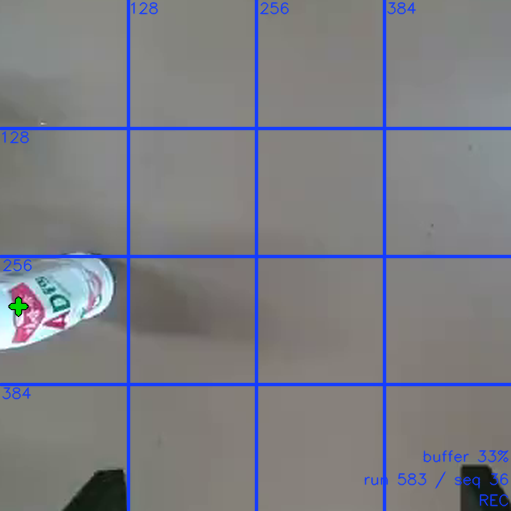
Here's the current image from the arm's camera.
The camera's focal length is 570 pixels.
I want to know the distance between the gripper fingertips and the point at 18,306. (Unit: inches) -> 13.8
